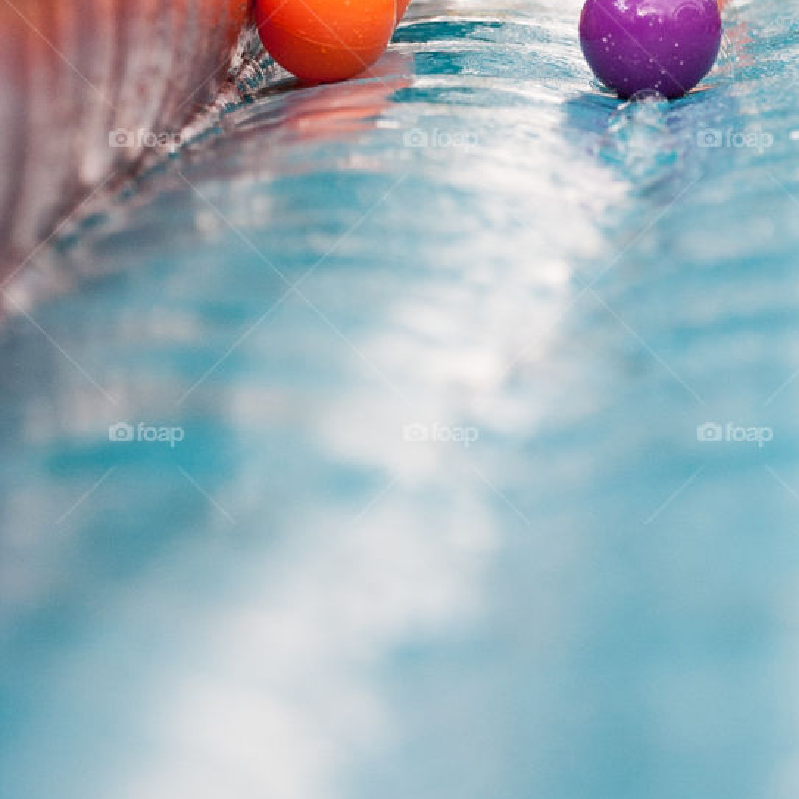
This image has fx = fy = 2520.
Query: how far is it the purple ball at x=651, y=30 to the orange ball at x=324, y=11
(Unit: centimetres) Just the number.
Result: 15.2
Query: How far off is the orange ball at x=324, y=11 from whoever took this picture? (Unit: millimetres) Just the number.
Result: 1168
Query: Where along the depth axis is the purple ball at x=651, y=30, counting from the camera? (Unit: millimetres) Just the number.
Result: 1153
